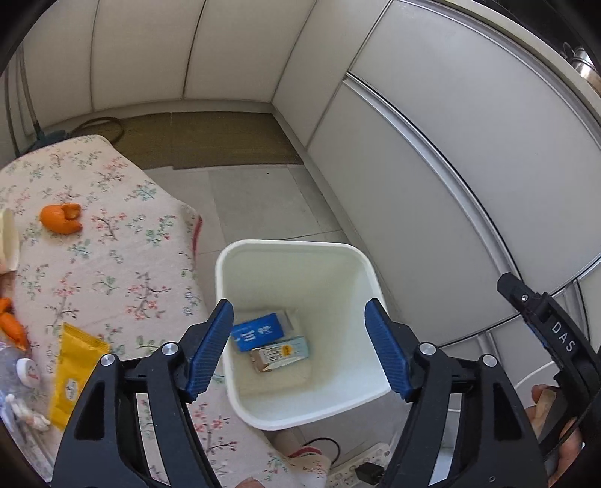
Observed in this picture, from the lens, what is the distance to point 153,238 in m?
0.24

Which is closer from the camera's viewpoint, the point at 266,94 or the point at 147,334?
the point at 147,334

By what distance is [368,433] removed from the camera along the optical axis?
426 millimetres

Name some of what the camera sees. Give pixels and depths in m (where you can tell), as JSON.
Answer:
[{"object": "plastic bottle", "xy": [18, 371]}, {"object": "blue box", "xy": [257, 330], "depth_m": 0.443}, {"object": "light blue milk carton", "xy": [280, 354], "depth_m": 0.431}, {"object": "yellow packet", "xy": [73, 373]}, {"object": "orange peel", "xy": [62, 217]}, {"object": "floral-cloth table", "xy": [112, 262], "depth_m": 0.202}]

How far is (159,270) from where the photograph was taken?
0.23 m

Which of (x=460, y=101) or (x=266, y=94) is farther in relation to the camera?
(x=266, y=94)

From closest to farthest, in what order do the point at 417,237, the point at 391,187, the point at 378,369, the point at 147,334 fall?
the point at 147,334 → the point at 378,369 → the point at 417,237 → the point at 391,187

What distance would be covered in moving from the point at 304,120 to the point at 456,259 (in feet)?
2.18

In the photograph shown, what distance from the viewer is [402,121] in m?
0.44

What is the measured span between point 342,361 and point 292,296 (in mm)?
154

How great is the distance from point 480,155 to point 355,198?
36.0 centimetres

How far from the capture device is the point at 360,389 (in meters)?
0.29

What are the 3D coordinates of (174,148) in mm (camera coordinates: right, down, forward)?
(-438, -336, 673)

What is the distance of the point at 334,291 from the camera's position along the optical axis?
0.40 m

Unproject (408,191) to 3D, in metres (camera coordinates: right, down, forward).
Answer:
(0.241, -0.120, 0.468)

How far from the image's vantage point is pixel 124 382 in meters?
0.05

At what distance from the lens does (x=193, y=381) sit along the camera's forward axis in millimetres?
60

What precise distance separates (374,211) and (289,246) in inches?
13.46
